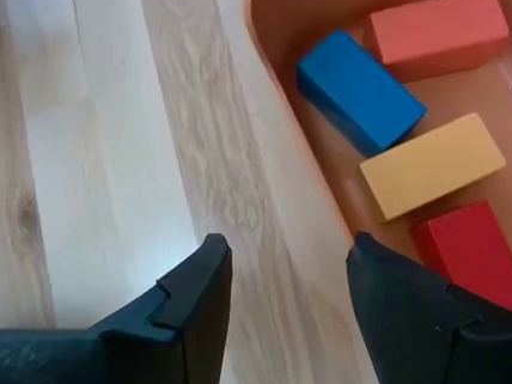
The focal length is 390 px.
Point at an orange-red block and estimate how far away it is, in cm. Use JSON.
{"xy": [442, 35], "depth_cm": 18.6}
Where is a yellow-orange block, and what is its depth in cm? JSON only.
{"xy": [428, 166], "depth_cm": 17.5}
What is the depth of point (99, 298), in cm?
21.3
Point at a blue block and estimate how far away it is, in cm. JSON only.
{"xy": [366, 104], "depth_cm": 18.4}
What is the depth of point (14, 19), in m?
0.250
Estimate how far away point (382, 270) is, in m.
0.082
